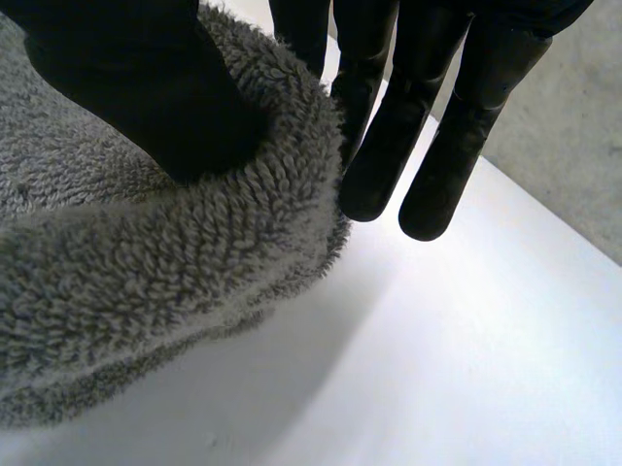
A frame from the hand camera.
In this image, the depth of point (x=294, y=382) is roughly 18.3 cm.
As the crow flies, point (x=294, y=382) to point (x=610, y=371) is 30.2 cm.
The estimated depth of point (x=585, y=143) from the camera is 50.3 cm.
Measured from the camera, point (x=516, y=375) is 26.0 cm away.
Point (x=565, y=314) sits 35.2 cm from the camera.
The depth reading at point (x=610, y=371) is 32.3 cm.
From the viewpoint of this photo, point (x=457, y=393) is 22.6 cm away.
